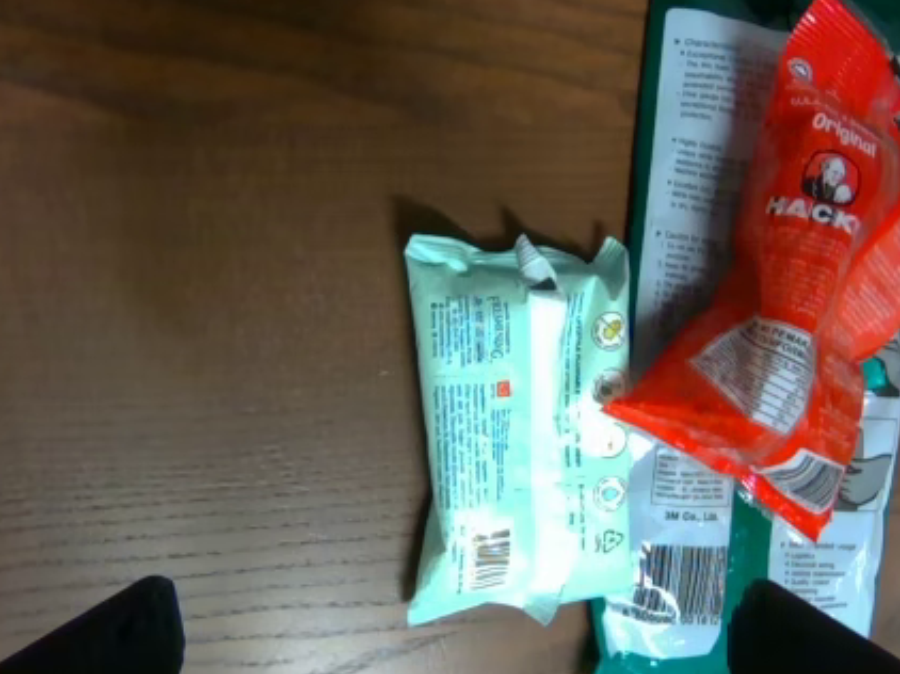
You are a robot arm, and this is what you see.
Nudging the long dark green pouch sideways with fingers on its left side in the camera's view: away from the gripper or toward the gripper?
Away from the gripper.
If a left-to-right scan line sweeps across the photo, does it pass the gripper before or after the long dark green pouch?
Before.
